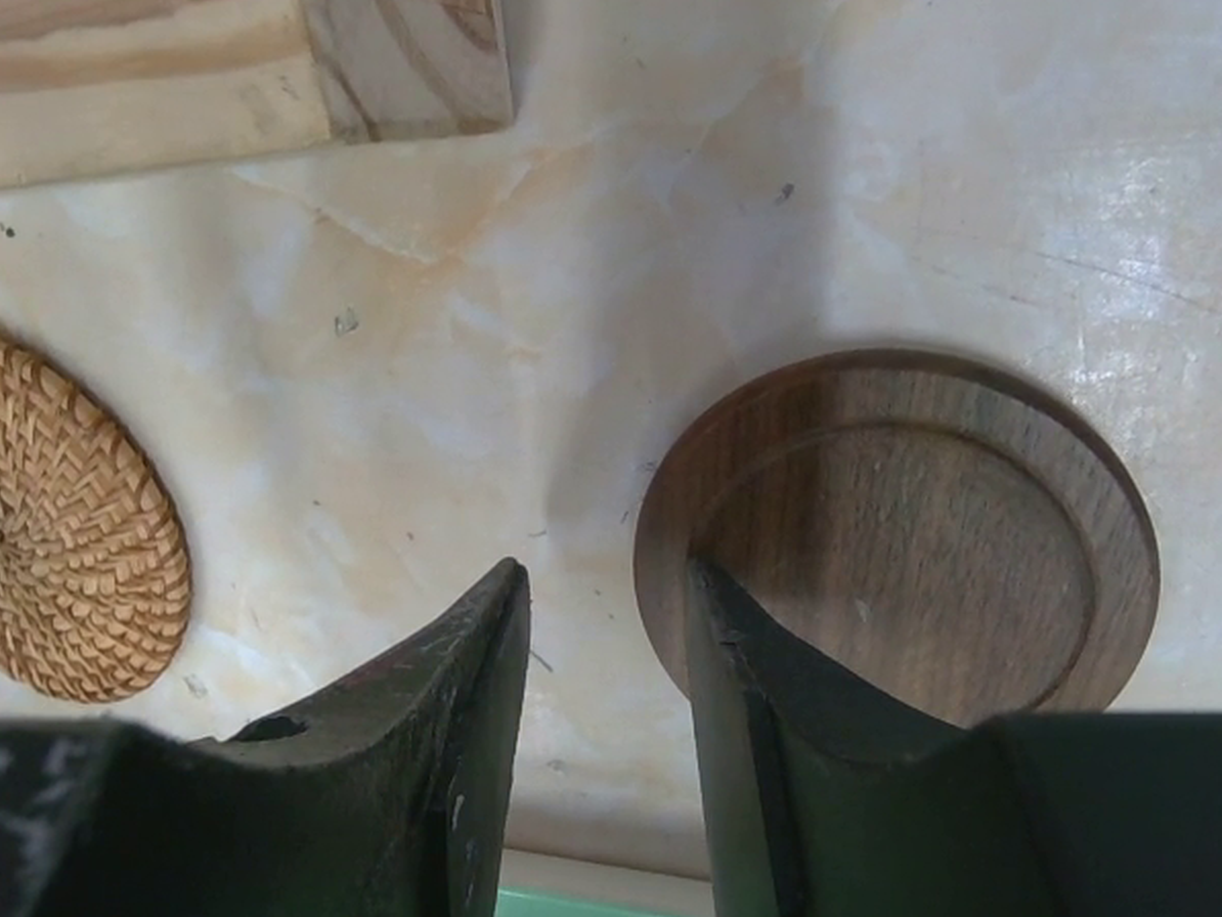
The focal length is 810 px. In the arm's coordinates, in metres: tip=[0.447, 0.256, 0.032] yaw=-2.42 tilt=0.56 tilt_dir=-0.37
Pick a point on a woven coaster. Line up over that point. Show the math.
Woven coaster: at (80, 547)
Where the gripper would land: (626, 546)
Error right in the picture ≈ -0.137 m
Error up in the picture ≈ -0.018 m
Picture right, in the arm's axes = (cos(yaw), sin(yaw)) = (cos(-2.42), sin(-2.42)) = (-0.751, -0.661)
Picture up, in the arm's axes = (-sin(yaw), cos(yaw)) = (0.661, -0.751)
Move = error right × picture right + error up × picture up = -0.137 × (-0.751, -0.661) + (-0.018) × (0.661, -0.751) = (0.091, 0.104) m
Goal = tip + move = (0.447, 0.256) + (0.091, 0.104) = (0.538, 0.360) m
Distance to move = √(0.091² + 0.104²) = 0.138 m
Already lined up (within 0.02 m)? 0.138 ≥ 0.02, so no
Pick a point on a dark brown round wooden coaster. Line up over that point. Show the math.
Dark brown round wooden coaster: at (911, 506)
Where the gripper would land: (626, 546)
Error right in the picture ≈ 0.052 m
Error up in the picture ≈ 0.017 m
Picture right, in the arm's axes = (cos(yaw), sin(yaw)) = (cos(-2.42), sin(-2.42)) = (-0.751, -0.661)
Picture up, in the arm's axes = (-sin(yaw), cos(yaw)) = (0.661, -0.751)
Move = error right × picture right + error up × picture up = 0.052 × (-0.751, -0.661) + 0.017 × (0.661, -0.751) = (-0.028, -0.047) m
Goal = tip + move = (0.447, 0.256) + (-0.028, -0.047) = (0.419, 0.209) m
Distance to move = √((-0.028)² + (-0.047)²) = 0.055 m
Already lined up (within 0.02 m)? 0.055 ≥ 0.02, so no
